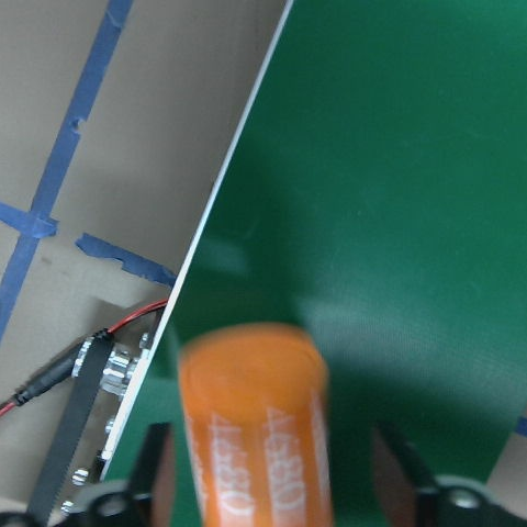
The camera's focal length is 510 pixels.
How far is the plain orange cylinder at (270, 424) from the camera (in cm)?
17.4
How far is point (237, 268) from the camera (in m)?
0.189
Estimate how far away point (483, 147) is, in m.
0.191
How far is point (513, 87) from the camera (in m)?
0.188
